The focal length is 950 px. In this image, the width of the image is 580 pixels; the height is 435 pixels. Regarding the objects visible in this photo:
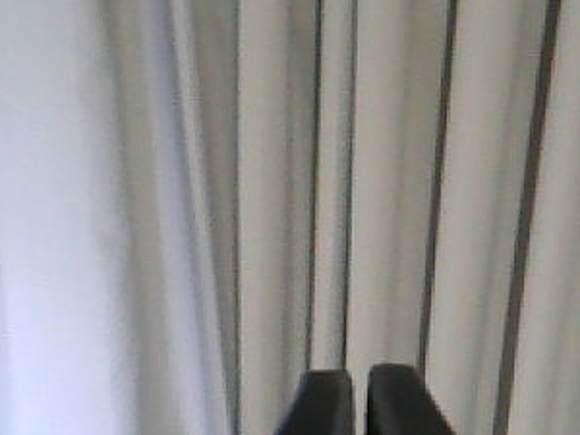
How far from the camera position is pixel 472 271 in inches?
44.93

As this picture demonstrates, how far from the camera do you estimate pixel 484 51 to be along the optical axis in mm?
1004

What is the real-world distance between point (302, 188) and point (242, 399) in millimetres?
298

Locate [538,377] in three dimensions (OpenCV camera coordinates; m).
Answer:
(0.312, 0.201, 1.187)

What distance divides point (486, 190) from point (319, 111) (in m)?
0.211

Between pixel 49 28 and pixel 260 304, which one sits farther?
pixel 260 304

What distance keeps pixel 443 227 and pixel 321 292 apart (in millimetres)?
172

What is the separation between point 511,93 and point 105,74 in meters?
0.436

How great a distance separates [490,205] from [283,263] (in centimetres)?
26.2

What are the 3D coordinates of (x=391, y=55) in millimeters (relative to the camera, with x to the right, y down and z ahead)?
(109, -173, 1013)

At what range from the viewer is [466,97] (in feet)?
3.382

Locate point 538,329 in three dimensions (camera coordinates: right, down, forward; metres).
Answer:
(0.304, 0.137, 1.153)

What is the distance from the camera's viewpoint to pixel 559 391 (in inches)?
47.90

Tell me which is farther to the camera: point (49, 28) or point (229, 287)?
point (229, 287)

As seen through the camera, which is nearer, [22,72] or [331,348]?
[22,72]

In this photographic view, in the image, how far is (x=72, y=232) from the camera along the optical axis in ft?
3.499

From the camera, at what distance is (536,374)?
1184 millimetres

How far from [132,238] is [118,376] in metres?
0.160

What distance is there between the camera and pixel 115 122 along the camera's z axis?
3.409 ft

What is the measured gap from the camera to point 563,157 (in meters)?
1.043

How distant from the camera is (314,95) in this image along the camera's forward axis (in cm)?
109.7
